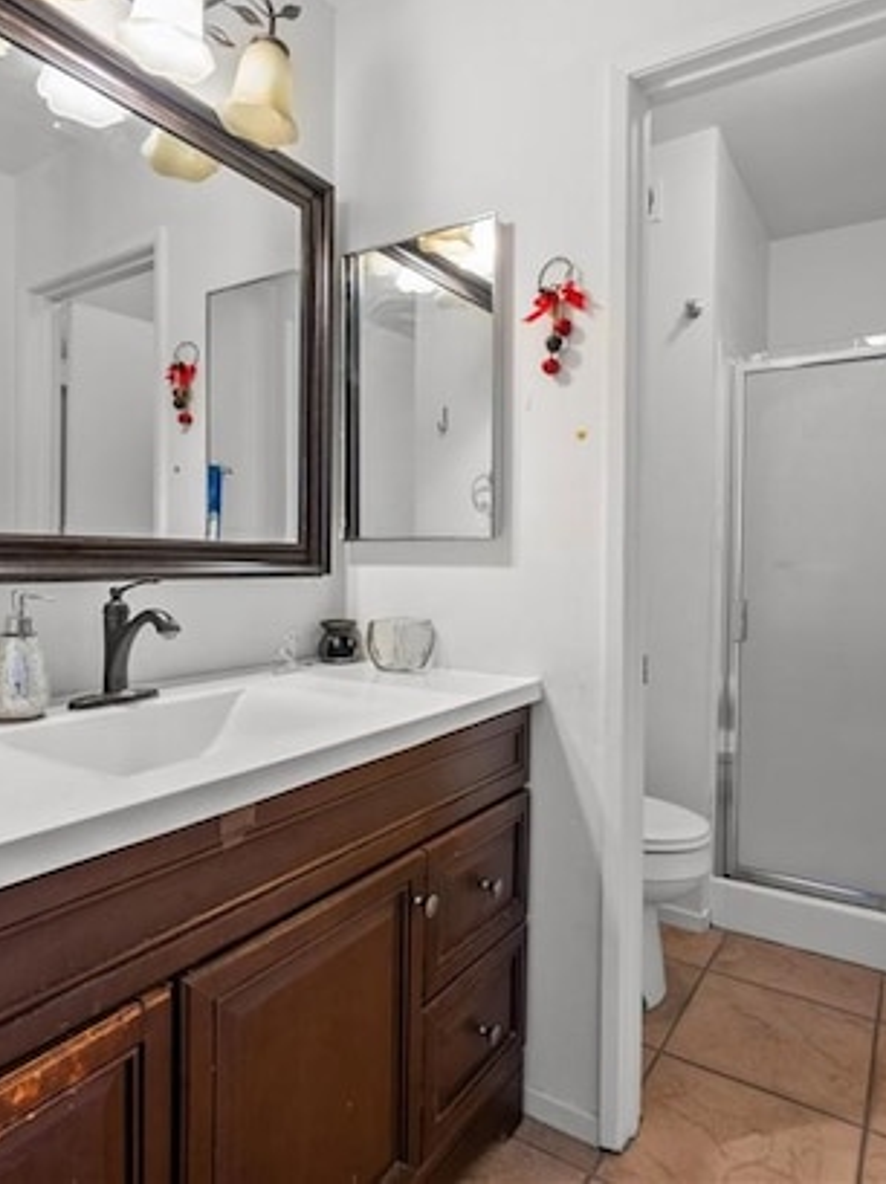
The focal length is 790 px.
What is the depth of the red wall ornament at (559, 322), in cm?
152.4
